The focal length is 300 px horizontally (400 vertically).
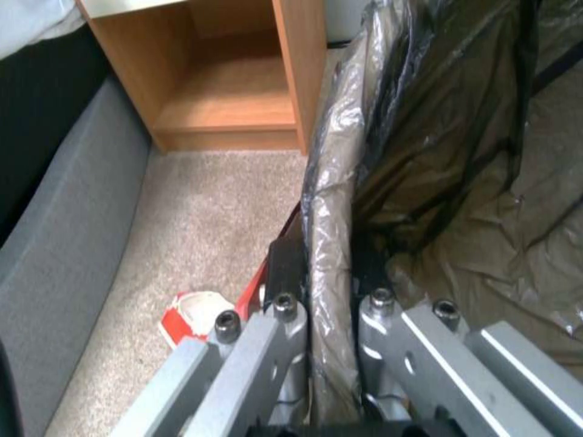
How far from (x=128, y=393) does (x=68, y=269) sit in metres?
0.208

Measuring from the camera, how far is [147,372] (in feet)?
1.849

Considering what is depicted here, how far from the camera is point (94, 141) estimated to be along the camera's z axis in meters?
0.629

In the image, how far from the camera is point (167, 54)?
836 millimetres

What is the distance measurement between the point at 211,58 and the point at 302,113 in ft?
1.289

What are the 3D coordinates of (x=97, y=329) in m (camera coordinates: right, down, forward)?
(-0.406, 0.166, 0.623)

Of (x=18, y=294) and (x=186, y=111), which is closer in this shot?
(x=18, y=294)

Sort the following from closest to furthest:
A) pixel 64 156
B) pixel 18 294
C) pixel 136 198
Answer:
pixel 18 294 → pixel 64 156 → pixel 136 198

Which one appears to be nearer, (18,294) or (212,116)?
(18,294)

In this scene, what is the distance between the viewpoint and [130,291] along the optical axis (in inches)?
25.79

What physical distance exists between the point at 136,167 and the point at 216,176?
19.9 cm

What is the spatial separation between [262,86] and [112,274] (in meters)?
0.492

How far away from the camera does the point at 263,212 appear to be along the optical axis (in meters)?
0.682

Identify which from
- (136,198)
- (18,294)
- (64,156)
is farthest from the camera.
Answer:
(136,198)

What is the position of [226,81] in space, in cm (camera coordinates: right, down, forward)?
(-18.0, -29.2, 82.6)

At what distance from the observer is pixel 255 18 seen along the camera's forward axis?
0.907 meters

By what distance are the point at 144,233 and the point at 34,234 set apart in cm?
23.1

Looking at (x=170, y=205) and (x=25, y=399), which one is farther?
(x=170, y=205)

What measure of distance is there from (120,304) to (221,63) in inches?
21.97

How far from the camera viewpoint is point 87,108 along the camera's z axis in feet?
2.063

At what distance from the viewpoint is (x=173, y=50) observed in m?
0.859

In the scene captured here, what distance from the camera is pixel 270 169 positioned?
73.9 cm

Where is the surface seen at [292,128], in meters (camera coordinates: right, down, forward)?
(0.002, -0.169, 0.720)
